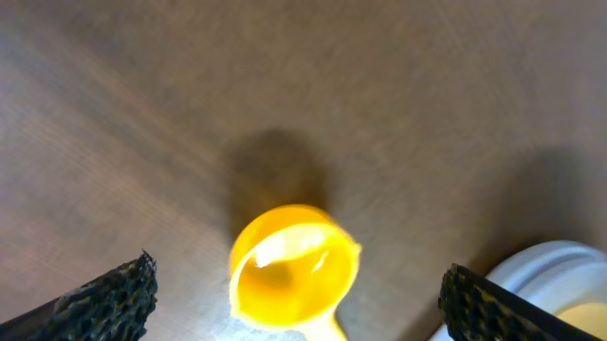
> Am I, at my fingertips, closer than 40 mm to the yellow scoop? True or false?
False
